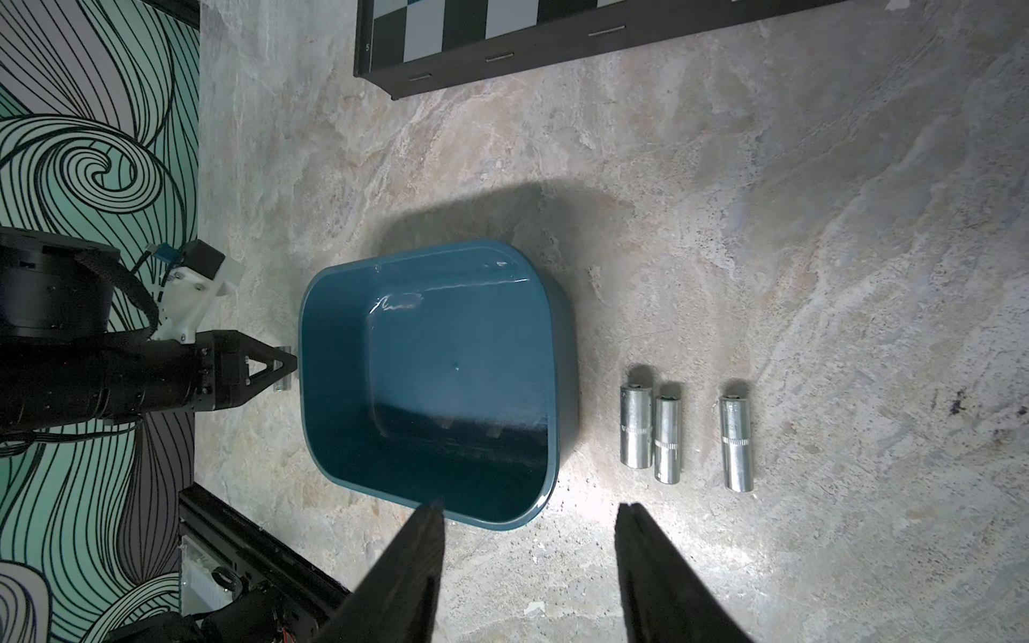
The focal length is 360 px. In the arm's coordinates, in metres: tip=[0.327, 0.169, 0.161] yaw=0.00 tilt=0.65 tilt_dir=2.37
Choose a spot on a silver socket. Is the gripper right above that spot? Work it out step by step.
Silver socket: pixel (638, 405)
Going straight down, the gripper lands at: (635, 402)
Gap right in the image ≈ 0.002 m
Gap up in the image ≈ -0.002 m
Image right, in the arm's axes = (cos(yaw), sin(yaw)) = (cos(0.00), sin(0.00)) = (1.000, 0.000)
Image up, in the arm's axes = (-sin(yaw), cos(yaw)) = (0.000, 1.000)
Move = gap right · image right + gap up · image up = 0.002 · (1.000, 0.000) + (-0.002) · (0.000, 1.000) = (0.002, -0.002) m
Goal = tip + move = (0.327, 0.169) + (0.002, -0.002) = (0.329, 0.167) m
Distance to move = √(0.002² + (-0.002)²) = 0.003 m
Lined up (within 0.02 m)? 0.003 < 0.02, so yes
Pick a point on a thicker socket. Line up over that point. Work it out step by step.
Thicker socket: pixel (734, 407)
Going straight down, the gripper lands at: (635, 402)
Gap right in the image ≈ 0.052 m
Gap up in the image ≈ 0.002 m
Image right, in the arm's axes = (cos(yaw), sin(yaw)) = (cos(0.00), sin(0.00)) = (1.000, 0.000)
Image up, in the arm's axes = (-sin(yaw), cos(yaw)) = (0.000, 1.000)
Move = gap right · image right + gap up · image up = 0.052 · (1.000, 0.000) + 0.002 · (0.000, 1.000) = (0.052, 0.002) m
Goal = tip + move = (0.327, 0.169) + (0.052, 0.002) = (0.379, 0.171) m
Distance to move = √(0.052² + 0.002²) = 0.052 m
Lined up before the move (within 0.02 m)? 0.052 ≥ 0.02, so no
